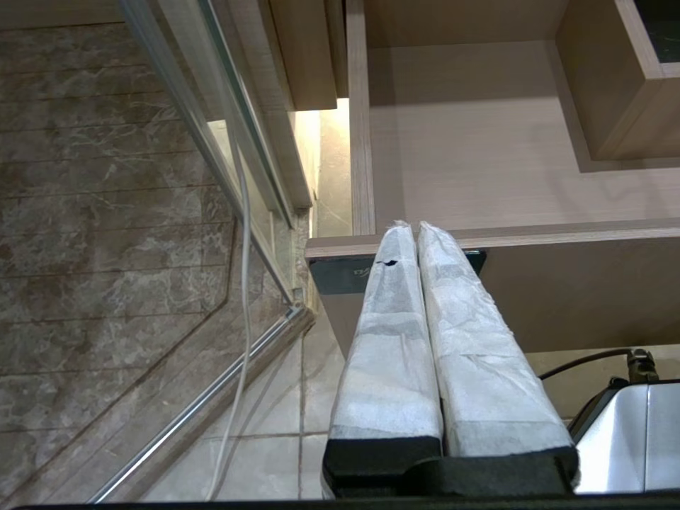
Pixel x=16, y=341 lies at roughly 24.0 inches from the camera.
From where the picture was taken, pixel x=620, y=171 is about 17.2 inches away.
Pixel x=525, y=57 is at a depth of 20.3 inches.
Of pixel x=78, y=262 and pixel x=475, y=140, the more distant from the viewpoint is pixel x=78, y=262.
Looking through the camera, pixel x=486, y=104 is about 19.3 inches away.
In this image, the depth of pixel x=380, y=188 is roughly 17.8 inches.
distance from pixel x=486, y=104 to pixel x=620, y=171 is roughly 6.0 inches
